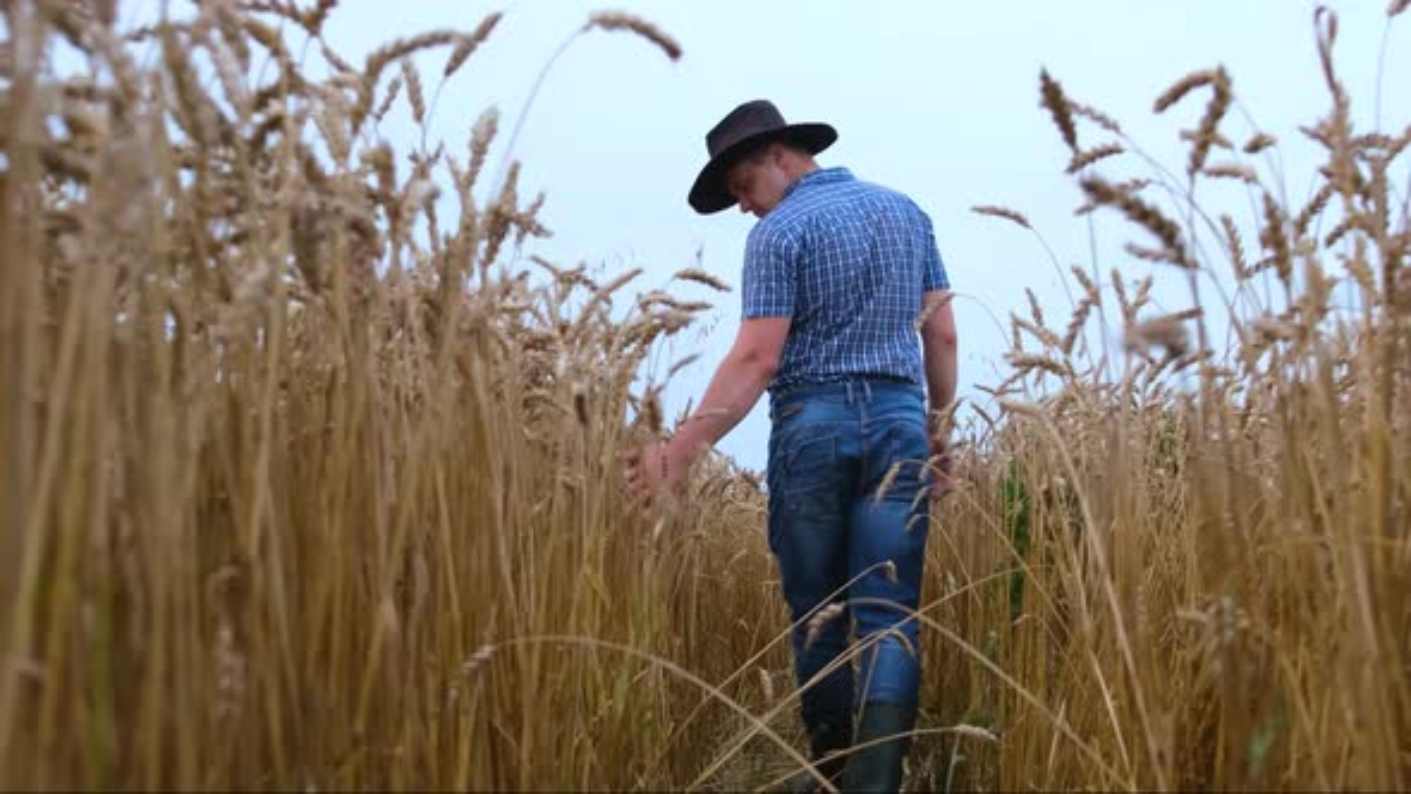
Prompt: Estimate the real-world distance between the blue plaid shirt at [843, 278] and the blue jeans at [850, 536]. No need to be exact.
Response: Roughly 2 ft.

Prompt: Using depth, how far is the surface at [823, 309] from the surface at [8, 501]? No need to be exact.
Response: Roughly 8 ft.

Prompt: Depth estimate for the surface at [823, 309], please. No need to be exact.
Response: Roughly 16 ft.

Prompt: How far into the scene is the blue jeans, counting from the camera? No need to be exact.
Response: Roughly 16 ft.

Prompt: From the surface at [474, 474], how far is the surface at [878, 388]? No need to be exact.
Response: Roughly 5 ft.

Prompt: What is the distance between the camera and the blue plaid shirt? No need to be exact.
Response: Roughly 16 ft.

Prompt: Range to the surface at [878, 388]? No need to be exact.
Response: Roughly 16 ft.

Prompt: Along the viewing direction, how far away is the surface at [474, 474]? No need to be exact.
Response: Roughly 12 ft.

